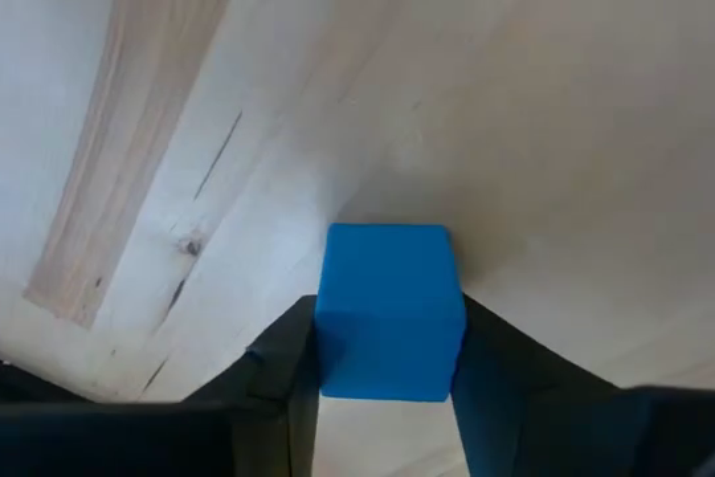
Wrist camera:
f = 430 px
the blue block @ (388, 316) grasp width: 29 mm
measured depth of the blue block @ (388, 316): 83 mm
